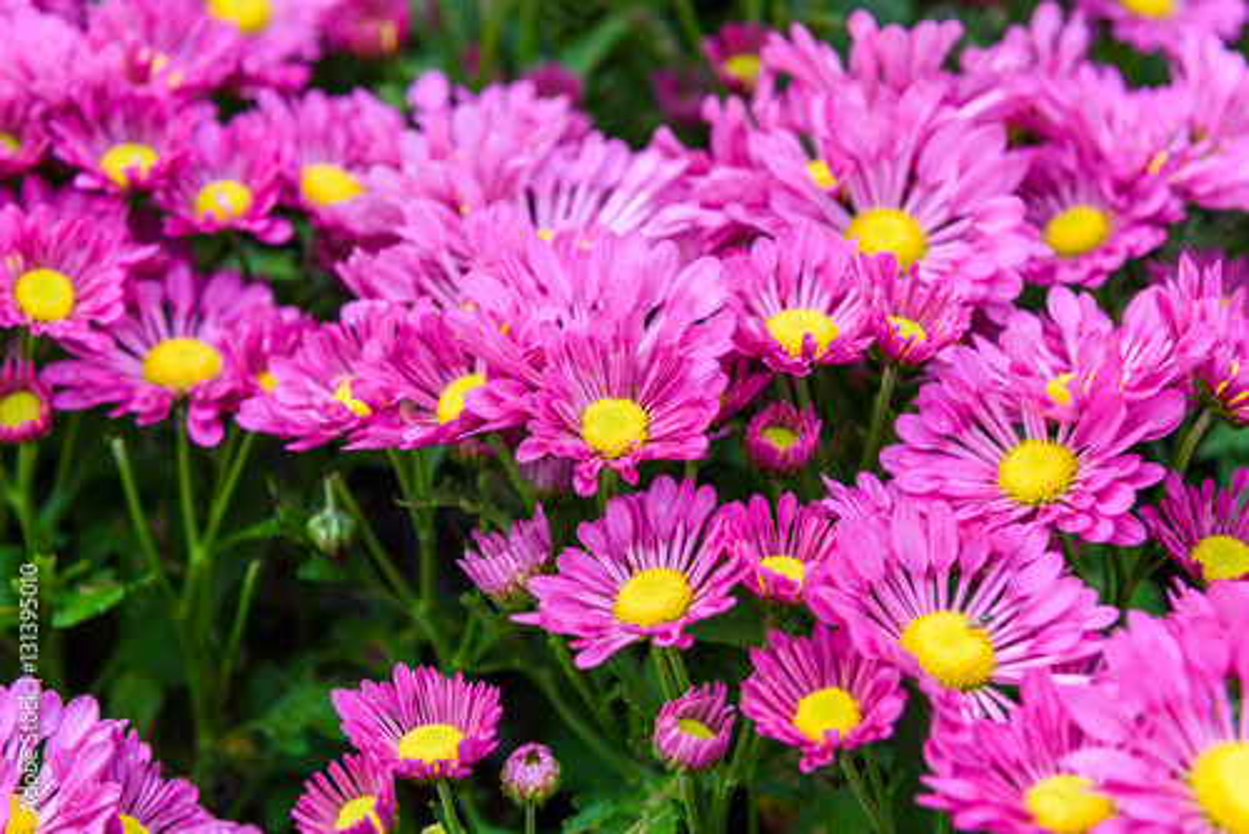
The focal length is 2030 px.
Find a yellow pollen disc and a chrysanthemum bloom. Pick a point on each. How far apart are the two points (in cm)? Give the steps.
Yellow pollen disc: at (950, 650), depth ≈ 34.8 cm
Chrysanthemum bloom: at (957, 600), depth ≈ 35.9 cm
Gap across the image ≈ 0.8 cm
Depth gap = 35.9 - 34.8 = 1.1 cm
Distance = √(gap across the image² + depth gap²) = √(0.8² + 1.1²) = 1.4 cm
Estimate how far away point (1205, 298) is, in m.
0.379
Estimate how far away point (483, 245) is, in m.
0.433
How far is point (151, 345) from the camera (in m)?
0.460
